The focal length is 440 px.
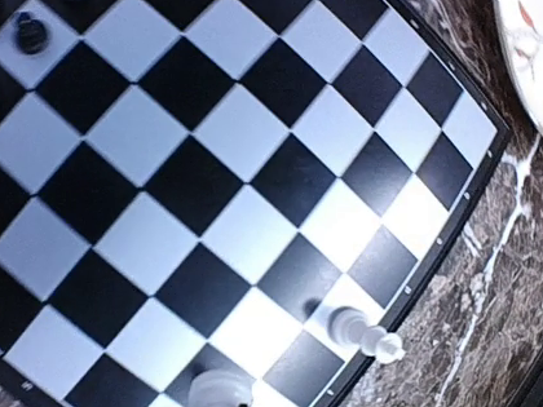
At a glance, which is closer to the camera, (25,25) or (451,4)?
(25,25)

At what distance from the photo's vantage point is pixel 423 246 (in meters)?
0.222

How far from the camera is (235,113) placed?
7.49 inches

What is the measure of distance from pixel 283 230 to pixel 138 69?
0.310 ft

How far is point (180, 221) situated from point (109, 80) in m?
0.067

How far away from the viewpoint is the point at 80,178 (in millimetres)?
169

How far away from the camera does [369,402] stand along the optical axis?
0.760ft

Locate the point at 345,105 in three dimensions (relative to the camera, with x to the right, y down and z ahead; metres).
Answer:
(0.036, -0.047, 0.208)

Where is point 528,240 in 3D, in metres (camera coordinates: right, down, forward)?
(0.178, 0.026, 0.273)

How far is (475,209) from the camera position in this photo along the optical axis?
25.6 cm

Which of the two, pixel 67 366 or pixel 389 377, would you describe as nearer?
pixel 67 366

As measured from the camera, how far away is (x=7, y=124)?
158 millimetres

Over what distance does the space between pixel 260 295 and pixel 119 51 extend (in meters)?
0.123

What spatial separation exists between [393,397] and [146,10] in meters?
0.242

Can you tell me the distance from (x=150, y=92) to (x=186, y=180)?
0.133 ft

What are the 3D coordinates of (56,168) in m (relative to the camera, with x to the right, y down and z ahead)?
(-0.087, -0.014, 0.166)

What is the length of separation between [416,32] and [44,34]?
0.620 feet

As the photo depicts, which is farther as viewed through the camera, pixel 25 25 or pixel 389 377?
pixel 389 377

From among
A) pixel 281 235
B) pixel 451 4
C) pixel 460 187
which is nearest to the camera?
pixel 281 235

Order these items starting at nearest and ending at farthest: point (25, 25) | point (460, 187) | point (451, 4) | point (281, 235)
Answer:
point (25, 25) < point (281, 235) < point (460, 187) < point (451, 4)

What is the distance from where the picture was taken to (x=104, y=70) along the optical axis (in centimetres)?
17.2

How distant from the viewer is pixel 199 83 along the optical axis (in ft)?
0.608

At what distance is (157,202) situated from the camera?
17.9cm
